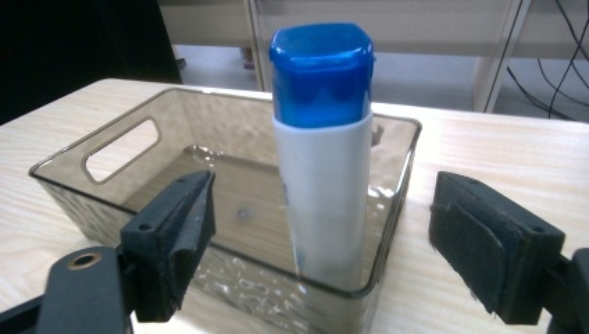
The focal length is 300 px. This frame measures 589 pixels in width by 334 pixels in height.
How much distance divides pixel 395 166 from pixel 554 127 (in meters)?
0.221

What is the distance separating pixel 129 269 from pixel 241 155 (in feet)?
0.921

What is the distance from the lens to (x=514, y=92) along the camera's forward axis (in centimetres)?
163.3

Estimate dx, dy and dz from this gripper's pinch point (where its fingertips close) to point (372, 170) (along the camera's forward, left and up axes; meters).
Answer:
(0.163, -0.063, 0.003)

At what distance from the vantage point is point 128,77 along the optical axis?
1.337 meters

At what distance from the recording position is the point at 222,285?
18.8cm

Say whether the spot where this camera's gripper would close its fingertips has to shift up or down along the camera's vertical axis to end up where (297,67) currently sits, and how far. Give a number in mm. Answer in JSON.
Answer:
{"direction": "up", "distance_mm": 35}

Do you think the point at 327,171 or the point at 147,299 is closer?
the point at 147,299

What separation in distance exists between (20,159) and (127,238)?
0.459 metres

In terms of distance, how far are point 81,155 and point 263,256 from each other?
0.178m

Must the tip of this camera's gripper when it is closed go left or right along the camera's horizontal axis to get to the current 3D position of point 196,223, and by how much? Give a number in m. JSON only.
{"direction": "left", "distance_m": 0.035}

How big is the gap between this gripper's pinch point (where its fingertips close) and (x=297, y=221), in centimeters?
2.0

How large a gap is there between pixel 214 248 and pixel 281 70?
10.2 cm

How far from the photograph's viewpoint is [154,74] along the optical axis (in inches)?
53.74

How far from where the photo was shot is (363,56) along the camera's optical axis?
0.283ft

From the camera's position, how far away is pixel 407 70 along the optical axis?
2023mm

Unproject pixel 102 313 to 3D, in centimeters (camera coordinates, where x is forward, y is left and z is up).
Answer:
(4.8, 3.1, -2.3)

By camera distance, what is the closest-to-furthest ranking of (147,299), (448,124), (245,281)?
(147,299), (245,281), (448,124)

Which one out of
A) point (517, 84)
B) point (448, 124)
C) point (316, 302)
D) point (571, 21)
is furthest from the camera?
point (517, 84)

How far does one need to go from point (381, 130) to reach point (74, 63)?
1.261m

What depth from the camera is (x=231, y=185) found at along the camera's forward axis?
30.9cm

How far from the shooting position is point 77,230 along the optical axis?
281 millimetres

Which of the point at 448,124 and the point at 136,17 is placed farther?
the point at 136,17

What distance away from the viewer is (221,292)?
0.199 meters

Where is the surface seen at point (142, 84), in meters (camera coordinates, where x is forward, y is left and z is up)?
(0.559, 0.282, 0.154)

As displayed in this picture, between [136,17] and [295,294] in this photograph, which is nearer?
[295,294]

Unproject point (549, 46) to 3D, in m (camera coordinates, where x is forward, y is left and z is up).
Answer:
(1.203, -1.025, 0.482)
